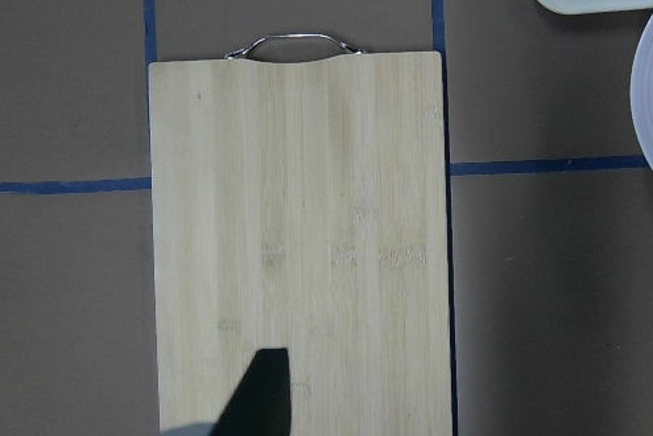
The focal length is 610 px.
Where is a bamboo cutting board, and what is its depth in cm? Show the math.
Position in the image: (300, 172)
Edges: (156, 267), (446, 258)
Apparent size = sqrt((446 - 156)^2 + (267 - 258)^2) = 290 px
Actual size: about 24.6 cm
Depth = focal length * actual size / apparent size = 610 * 24.6 / 290 = 51.7 cm
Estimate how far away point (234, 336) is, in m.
0.51
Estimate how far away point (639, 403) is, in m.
0.49
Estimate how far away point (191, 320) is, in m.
0.52
